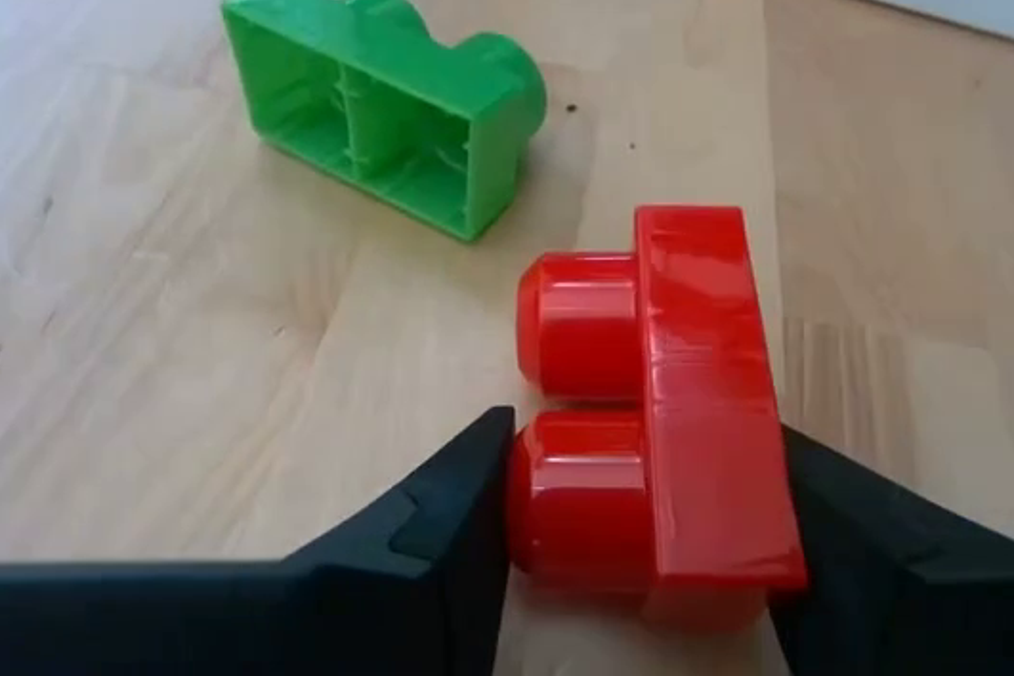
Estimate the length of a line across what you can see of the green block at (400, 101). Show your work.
True span ≈ 6.6 cm
Edges: (225, 23), (522, 155)
Span in the image = √((522 − 225)² + (155 − 23)²) = 325 px
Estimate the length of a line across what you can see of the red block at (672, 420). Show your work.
True span ≈ 3.7 cm
Edges: (513, 448), (775, 402)
Span in the image = √((775 − 513)² + (448 − 402)²) = 266 px
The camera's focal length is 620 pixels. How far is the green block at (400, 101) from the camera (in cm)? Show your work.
Distance = focal length × true span / span in the image = 620 × 6.6 / 325 = 12.6 cm
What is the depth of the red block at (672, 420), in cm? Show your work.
Distance = focal length × true span / span in the image = 620 × 3.7 / 266 = 8.6 cm
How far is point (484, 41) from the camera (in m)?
0.130
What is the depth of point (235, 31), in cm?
12.6
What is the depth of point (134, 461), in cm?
10.4
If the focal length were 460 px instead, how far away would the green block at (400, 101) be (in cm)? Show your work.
Distance = focal length × true span / span in the image = 460 × 6.6 / 325 = 9.3 cm
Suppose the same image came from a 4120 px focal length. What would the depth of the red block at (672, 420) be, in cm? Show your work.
Distance = focal length × true span / span in the image = 4120 × 3.7 / 266 = 57.3 cm
